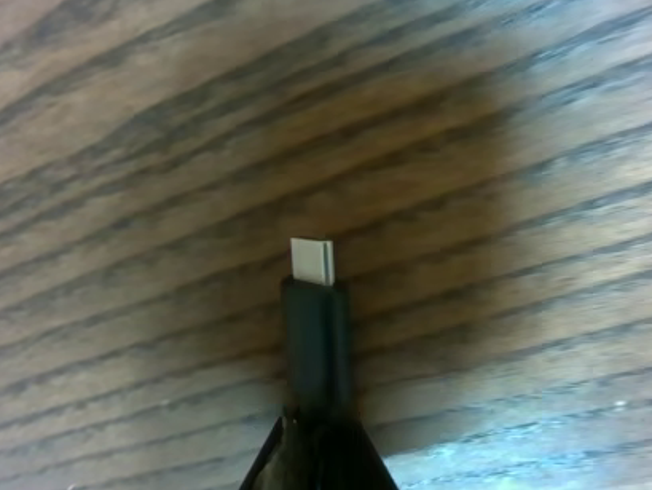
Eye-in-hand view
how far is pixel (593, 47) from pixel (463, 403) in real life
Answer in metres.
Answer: 0.061 meters
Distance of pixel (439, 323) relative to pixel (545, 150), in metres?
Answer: 0.032 meters
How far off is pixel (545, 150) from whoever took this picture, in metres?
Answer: 0.078 meters
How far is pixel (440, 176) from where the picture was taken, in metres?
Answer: 0.081 meters
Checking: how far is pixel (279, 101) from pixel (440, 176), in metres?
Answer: 0.028 meters
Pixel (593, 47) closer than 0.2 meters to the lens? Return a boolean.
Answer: true
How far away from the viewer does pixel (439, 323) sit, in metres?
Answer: 0.088 meters
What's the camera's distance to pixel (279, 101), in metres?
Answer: 0.082 meters
